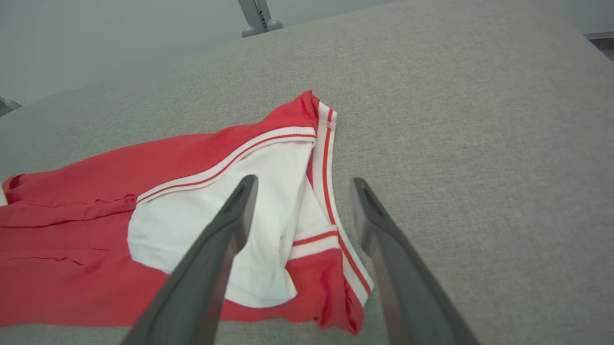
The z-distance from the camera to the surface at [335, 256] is 6 inches.
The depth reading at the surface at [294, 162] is 7 inches.
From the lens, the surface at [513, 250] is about 6 inches away.
